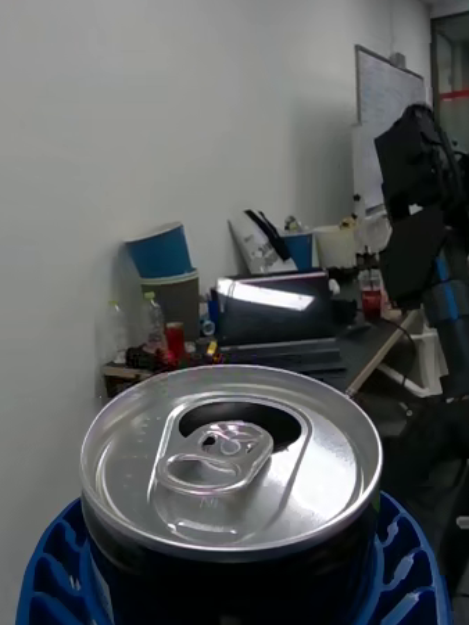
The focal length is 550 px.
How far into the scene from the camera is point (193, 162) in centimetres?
209.8

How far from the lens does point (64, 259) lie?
5.089 feet

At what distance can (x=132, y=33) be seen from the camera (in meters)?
1.772

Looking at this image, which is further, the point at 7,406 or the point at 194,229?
the point at 194,229

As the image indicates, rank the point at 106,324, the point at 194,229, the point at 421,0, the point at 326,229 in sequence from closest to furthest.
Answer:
the point at 106,324
the point at 194,229
the point at 326,229
the point at 421,0

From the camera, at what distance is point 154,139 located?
6.198 feet

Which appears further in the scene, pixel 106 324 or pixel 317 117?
pixel 317 117

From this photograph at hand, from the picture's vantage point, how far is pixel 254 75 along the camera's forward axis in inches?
98.09

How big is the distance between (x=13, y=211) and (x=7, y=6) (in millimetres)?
517

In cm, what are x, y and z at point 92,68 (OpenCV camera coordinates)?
(-42.6, -73.3, 162.2)

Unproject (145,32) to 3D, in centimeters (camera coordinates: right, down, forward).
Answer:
(-30.1, -94.4, 182.0)

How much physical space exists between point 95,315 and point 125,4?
1.005 m

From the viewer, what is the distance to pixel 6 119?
1367mm

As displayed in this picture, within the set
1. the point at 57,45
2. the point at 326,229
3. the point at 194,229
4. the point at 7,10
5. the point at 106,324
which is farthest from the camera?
the point at 326,229

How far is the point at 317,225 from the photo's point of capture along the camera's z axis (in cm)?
321.3

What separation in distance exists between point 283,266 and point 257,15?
116.8 centimetres

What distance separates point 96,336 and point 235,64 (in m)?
1.389

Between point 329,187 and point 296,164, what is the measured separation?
1.706 ft

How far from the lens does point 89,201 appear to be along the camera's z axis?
64.03 inches

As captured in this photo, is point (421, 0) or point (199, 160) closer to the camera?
point (199, 160)

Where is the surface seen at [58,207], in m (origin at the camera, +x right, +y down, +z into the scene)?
(-0.493, -0.296, 1.525)

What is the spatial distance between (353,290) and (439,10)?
16.395 ft

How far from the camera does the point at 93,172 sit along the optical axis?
1640 mm
